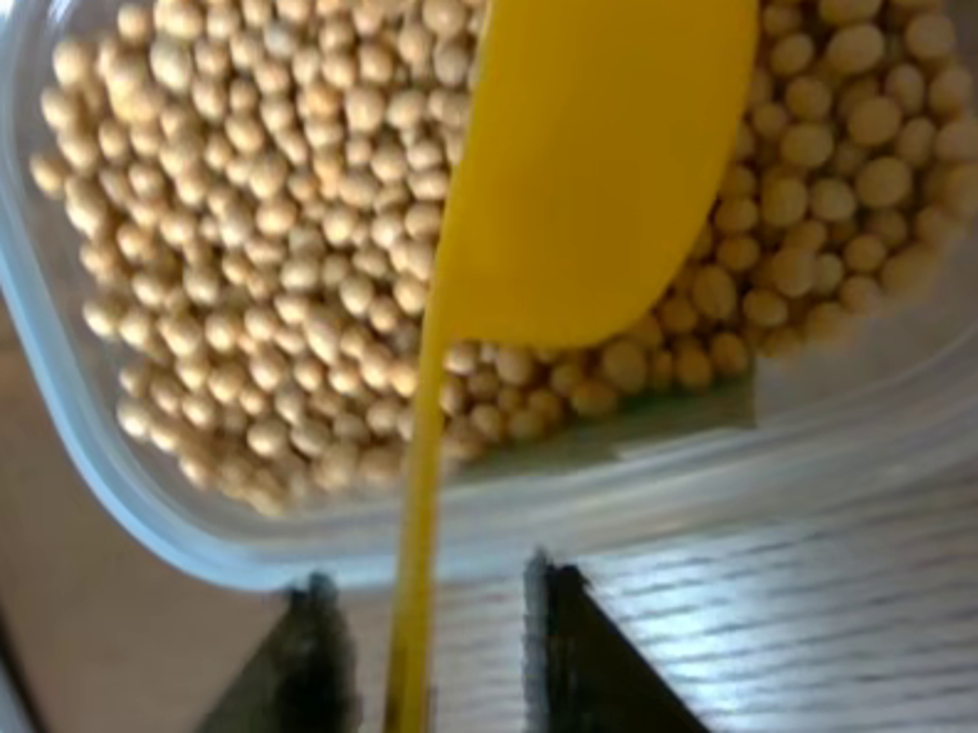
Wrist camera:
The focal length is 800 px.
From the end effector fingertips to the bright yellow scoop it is 81 millimetres.
